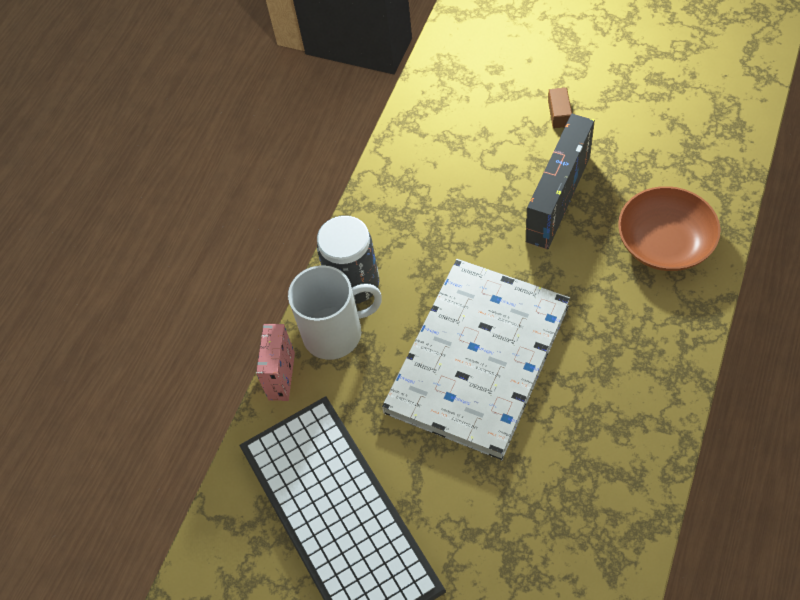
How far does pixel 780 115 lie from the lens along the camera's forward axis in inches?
60.27

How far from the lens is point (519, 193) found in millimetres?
1498

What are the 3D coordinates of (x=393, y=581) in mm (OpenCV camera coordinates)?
(-8, 335, 1208)

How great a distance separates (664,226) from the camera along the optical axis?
4.736 feet

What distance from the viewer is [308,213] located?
2459 millimetres

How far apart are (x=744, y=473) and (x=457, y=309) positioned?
0.965 m

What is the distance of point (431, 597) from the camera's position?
3.932ft

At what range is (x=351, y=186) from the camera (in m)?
1.530

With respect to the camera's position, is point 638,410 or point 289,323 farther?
point 289,323

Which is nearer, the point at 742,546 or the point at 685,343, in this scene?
the point at 685,343

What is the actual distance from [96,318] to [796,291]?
1.588 m

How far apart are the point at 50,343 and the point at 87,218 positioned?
0.349 metres

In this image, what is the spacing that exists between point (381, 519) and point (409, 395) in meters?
0.167

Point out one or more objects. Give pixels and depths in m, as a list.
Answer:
- box [275, 362]: 1.295 m
- jar [349, 252]: 1.326 m

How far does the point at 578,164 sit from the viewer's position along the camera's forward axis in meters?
1.442

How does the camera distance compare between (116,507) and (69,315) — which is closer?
(116,507)

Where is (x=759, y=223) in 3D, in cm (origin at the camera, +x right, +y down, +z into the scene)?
(82.9, -17.6, 233.8)

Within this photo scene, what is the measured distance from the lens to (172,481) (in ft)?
7.012
